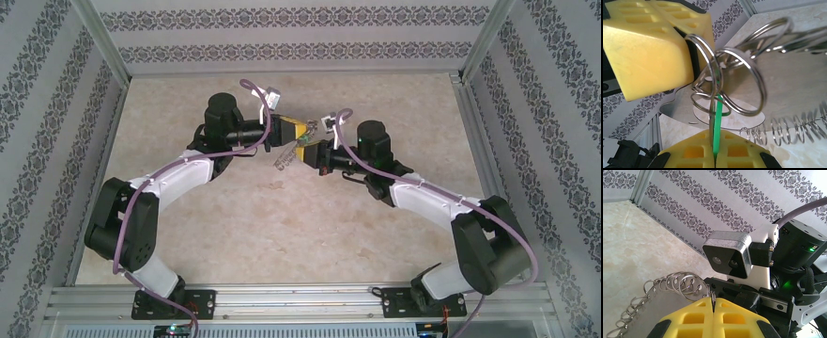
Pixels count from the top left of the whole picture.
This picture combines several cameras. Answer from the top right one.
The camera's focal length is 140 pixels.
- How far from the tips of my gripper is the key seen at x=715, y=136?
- 29 mm
